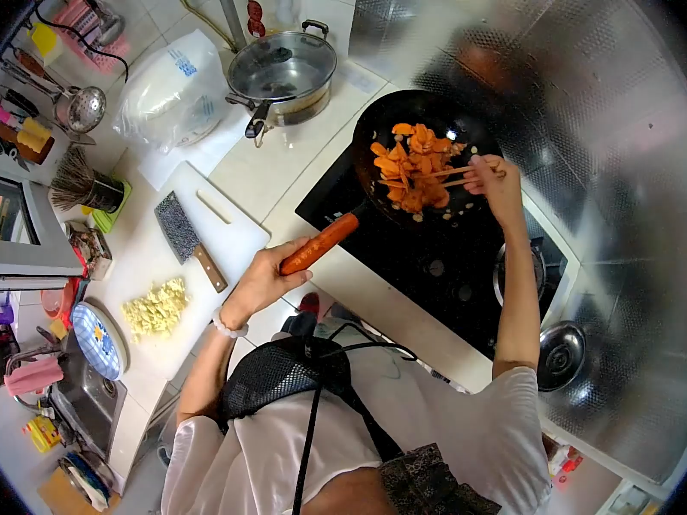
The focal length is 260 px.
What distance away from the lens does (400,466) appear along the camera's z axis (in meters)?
0.151

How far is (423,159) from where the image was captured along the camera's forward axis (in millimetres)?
522

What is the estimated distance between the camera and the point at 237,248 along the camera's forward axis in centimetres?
54.8

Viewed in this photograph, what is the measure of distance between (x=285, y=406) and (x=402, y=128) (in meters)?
0.551

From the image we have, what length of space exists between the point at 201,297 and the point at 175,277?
0.302ft

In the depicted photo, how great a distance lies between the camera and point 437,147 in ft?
1.701

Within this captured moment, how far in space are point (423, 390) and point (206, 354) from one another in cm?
30.0

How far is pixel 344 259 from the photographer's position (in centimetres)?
56.2

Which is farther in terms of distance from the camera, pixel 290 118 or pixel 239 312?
pixel 290 118

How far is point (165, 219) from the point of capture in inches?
21.15

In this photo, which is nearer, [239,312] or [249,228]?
[239,312]

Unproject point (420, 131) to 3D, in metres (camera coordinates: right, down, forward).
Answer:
(0.170, -0.281, 0.518)

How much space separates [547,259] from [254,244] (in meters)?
0.808

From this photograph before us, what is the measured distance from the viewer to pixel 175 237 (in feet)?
1.767

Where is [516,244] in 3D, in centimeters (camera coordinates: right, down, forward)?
(23.6, -1.8, 30.3)

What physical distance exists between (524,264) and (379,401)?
263 mm

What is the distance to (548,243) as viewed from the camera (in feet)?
2.023

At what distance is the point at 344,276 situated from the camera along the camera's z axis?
56.7 cm

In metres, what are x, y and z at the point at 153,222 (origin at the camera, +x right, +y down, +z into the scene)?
(-0.485, -0.089, 0.540)

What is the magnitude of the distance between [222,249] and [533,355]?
62.7 cm
